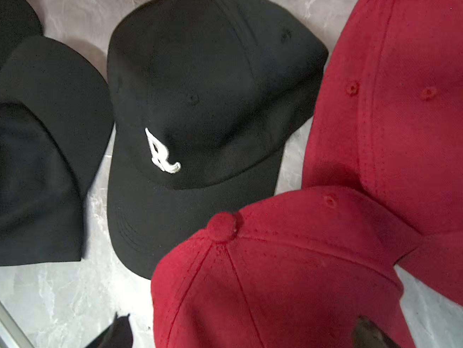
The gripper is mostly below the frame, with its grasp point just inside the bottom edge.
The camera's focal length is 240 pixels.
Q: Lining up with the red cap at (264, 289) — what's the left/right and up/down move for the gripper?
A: 1.0 cm right, 0.1 cm up
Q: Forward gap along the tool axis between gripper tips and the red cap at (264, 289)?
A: 1.8 cm
